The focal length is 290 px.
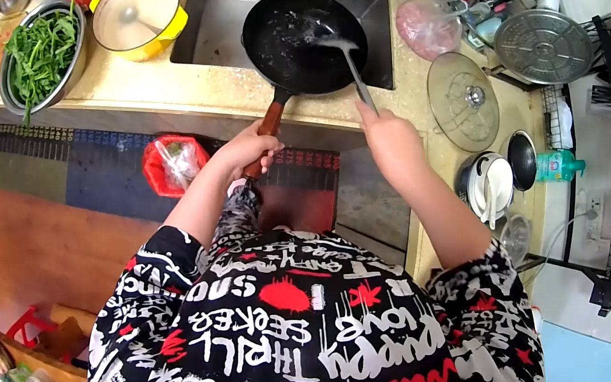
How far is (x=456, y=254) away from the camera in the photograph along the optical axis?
1.210 ft

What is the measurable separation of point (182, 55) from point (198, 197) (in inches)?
22.27

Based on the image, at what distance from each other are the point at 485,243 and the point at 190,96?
2.059 feet

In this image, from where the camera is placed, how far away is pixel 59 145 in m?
1.169

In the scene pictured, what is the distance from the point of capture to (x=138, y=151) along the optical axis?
1.284 metres

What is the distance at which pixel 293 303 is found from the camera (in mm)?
279

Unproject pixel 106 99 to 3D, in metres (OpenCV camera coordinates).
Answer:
(-0.466, -0.200, 0.525)

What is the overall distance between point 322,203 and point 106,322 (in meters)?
1.360

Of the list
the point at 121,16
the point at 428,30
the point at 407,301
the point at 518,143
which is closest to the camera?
the point at 407,301

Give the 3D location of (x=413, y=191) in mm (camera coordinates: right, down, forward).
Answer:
(150, 3, 381)

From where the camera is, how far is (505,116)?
0.760m

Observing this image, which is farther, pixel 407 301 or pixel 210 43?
pixel 210 43

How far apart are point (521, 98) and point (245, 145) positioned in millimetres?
1014

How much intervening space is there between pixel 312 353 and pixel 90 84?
707 mm

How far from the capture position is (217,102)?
0.582 meters

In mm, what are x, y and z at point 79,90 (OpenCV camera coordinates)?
(-548, -222, 497)

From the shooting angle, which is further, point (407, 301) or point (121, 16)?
point (121, 16)

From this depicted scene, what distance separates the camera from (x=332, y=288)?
0.307 metres

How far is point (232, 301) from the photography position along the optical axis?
10.45 inches

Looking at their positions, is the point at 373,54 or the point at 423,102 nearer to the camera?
the point at 423,102

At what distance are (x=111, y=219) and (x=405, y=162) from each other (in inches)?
61.26

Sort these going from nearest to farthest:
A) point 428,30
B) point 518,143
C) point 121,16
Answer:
1. point 121,16
2. point 428,30
3. point 518,143

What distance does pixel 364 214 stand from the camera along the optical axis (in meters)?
1.169
